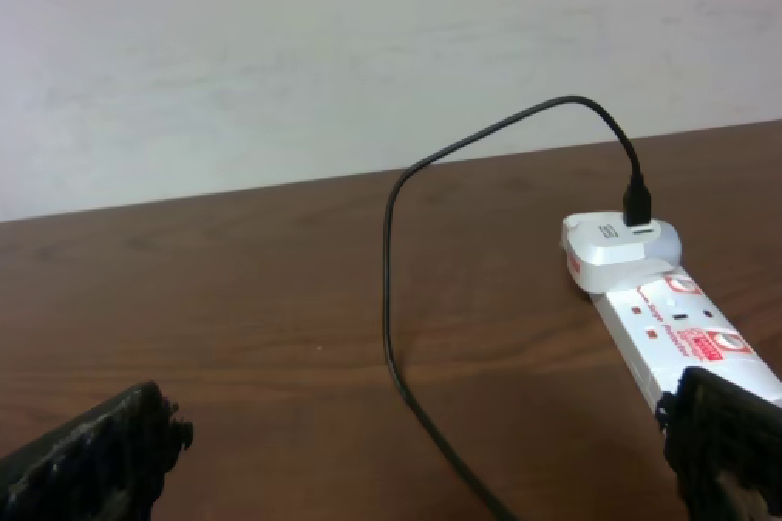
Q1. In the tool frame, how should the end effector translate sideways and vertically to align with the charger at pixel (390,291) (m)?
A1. 0.016 metres to the left / 0.135 metres down

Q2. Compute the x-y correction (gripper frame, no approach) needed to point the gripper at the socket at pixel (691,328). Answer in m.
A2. 0.163 metres to the right / 0.095 metres down

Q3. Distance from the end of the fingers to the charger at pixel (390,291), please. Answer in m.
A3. 0.311 metres

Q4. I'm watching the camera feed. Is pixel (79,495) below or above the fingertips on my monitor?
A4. below

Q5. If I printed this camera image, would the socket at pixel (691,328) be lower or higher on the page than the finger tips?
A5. higher

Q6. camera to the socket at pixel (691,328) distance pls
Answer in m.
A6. 0.289 metres

